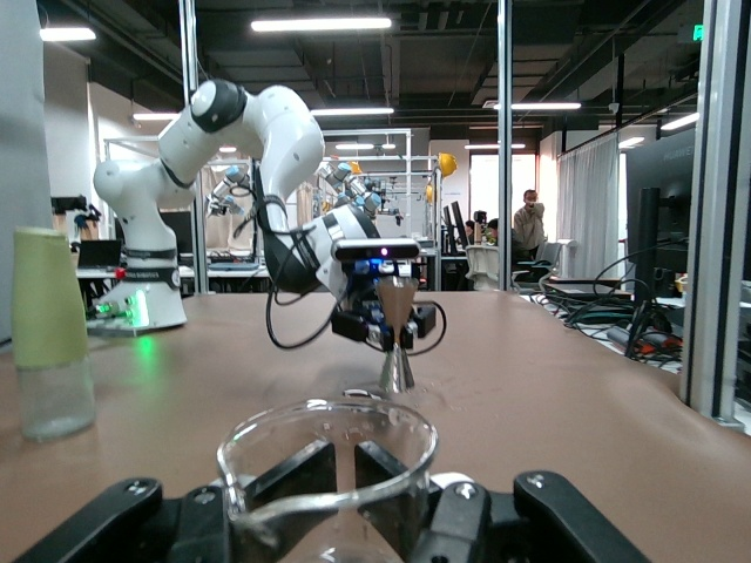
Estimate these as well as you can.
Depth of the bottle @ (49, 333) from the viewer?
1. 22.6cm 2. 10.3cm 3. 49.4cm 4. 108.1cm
3
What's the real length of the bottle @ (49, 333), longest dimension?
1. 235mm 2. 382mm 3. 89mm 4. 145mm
1
